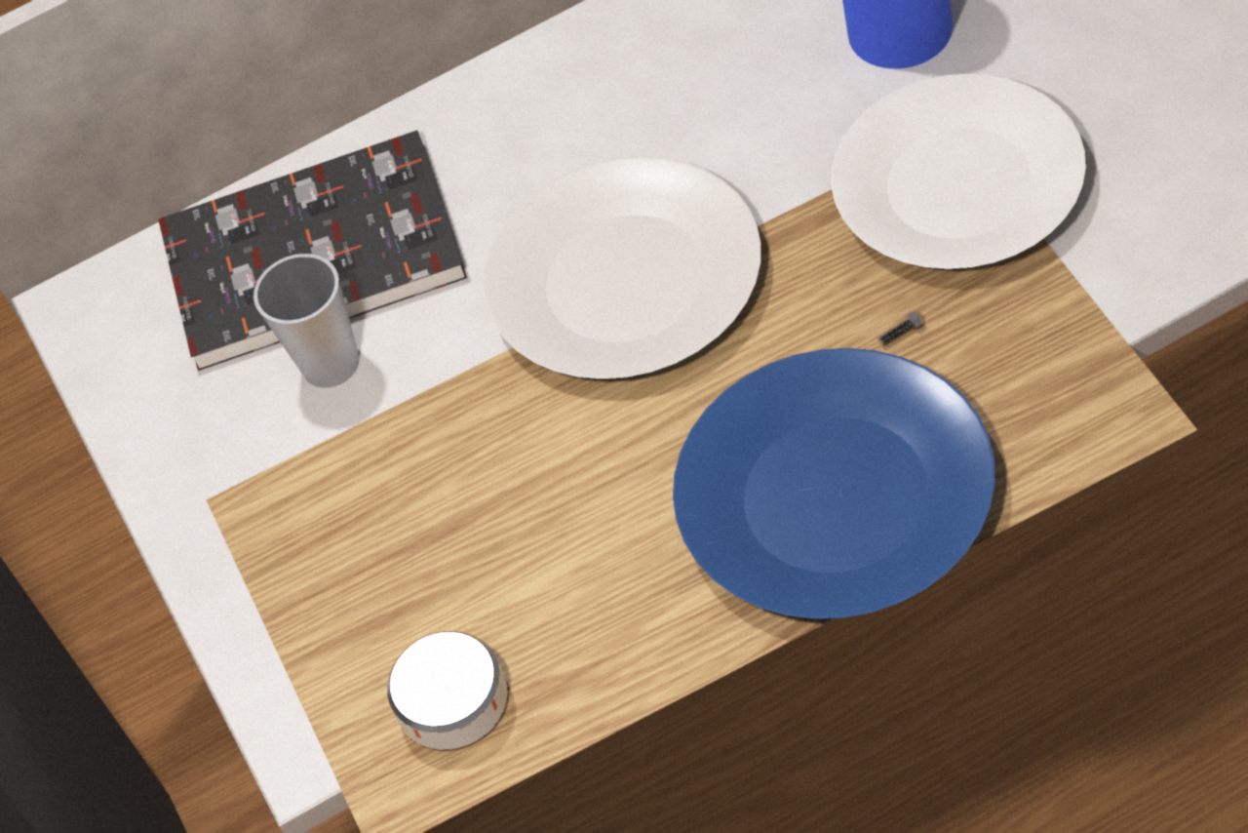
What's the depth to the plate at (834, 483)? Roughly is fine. About 2.0 m
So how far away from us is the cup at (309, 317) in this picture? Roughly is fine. About 2.0 m
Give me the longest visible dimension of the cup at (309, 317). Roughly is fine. About 0.1 m
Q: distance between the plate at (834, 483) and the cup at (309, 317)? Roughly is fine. About 0.4 m
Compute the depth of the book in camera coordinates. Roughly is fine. About 2.2 m
